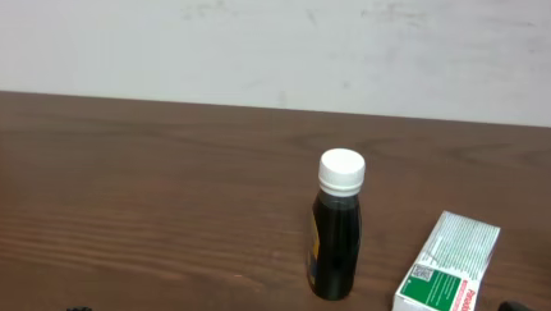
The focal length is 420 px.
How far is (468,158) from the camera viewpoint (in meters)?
0.506

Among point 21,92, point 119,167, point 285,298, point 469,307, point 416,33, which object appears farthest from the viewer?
point 21,92

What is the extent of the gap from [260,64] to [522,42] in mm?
347

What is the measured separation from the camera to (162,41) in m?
0.597

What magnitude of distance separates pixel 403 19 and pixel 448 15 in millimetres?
56

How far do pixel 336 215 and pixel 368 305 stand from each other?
0.272ft

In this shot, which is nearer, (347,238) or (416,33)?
(347,238)

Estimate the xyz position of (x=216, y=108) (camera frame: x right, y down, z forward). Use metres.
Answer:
(-0.087, -0.069, 0.624)

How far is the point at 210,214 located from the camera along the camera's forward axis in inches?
15.77

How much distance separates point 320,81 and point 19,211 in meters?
0.400

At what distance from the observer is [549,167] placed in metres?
0.490

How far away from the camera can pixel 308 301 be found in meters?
0.307

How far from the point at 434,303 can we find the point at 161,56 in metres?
0.494

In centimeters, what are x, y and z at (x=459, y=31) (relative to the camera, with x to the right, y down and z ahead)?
(23.8, -16.0, 53.9)

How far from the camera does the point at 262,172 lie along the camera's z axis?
1.538 feet

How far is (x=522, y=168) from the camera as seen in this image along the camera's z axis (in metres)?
0.486

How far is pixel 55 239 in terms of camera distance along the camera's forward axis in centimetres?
36.4

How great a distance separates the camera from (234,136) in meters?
0.545

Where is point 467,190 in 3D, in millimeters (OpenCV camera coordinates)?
(208, 38, 443)

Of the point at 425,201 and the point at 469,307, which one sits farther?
the point at 425,201

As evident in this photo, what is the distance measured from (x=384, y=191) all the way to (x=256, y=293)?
0.193 metres

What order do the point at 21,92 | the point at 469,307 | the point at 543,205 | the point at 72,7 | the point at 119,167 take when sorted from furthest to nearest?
the point at 21,92 → the point at 72,7 → the point at 119,167 → the point at 543,205 → the point at 469,307

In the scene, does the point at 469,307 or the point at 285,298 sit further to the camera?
the point at 285,298
